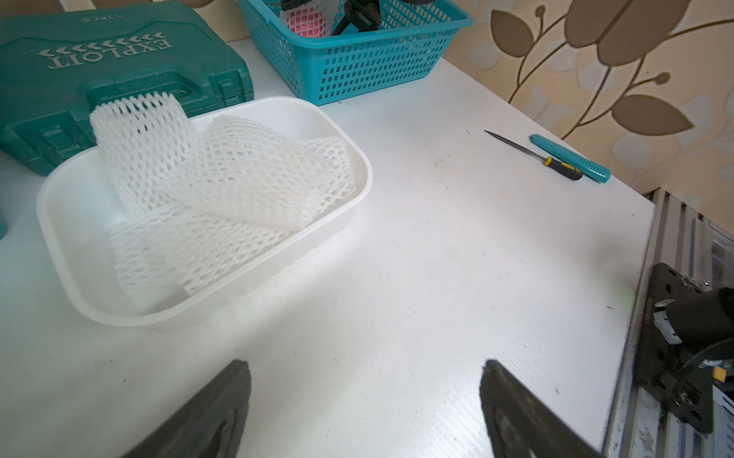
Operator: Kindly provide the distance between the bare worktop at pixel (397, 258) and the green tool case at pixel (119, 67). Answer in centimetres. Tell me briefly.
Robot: Just about 36.3 cm.
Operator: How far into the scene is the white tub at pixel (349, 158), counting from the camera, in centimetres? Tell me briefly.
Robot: Approximately 26.7 cm.
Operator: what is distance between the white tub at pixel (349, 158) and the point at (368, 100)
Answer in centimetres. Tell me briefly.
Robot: About 21.8 cm, straight-line.
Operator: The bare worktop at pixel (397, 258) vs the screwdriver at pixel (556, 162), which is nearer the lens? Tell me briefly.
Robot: I'd say the bare worktop.
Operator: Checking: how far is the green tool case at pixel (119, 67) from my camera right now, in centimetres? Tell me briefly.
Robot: Approximately 28.0 cm.
